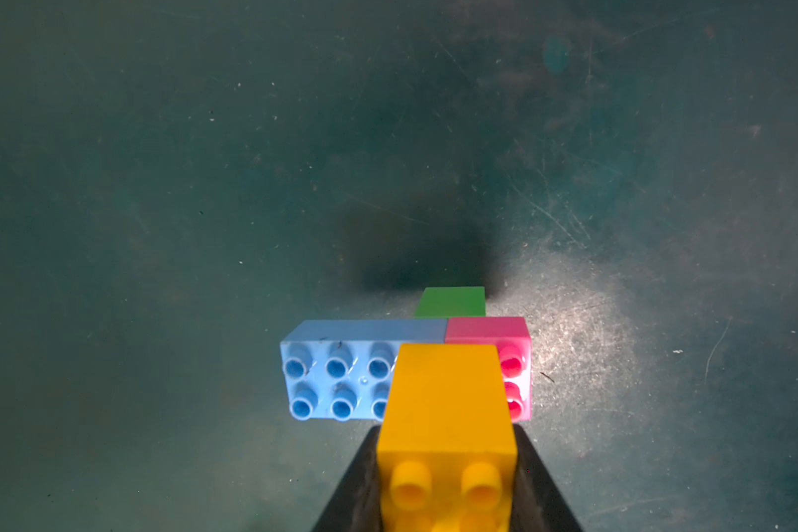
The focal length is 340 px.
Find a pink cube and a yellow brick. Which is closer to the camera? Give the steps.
Pink cube: pixel (504, 333), depth ~ 12.2 cm
Yellow brick: pixel (447, 441), depth ~ 7.8 cm
Comparison: 7.8 < 12.2
Answer: yellow brick
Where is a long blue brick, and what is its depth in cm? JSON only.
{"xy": [338, 356], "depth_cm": 12.4}
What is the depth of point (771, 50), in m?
0.145
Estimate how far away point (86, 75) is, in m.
0.183
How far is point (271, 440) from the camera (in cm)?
21.5
